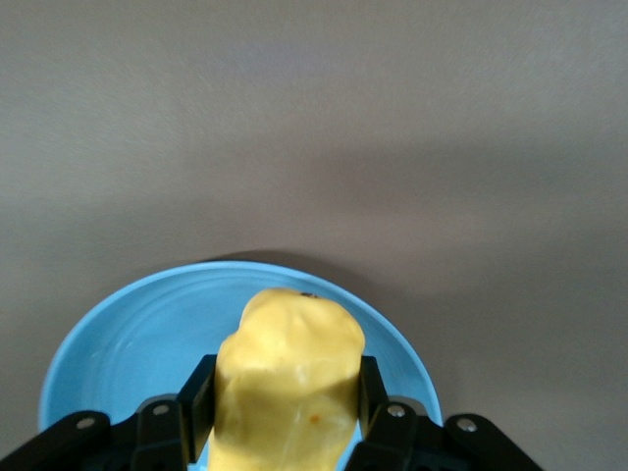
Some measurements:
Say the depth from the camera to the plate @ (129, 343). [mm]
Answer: 189 mm
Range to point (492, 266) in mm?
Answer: 187 mm
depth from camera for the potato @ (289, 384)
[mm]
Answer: 130 mm
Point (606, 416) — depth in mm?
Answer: 206 mm
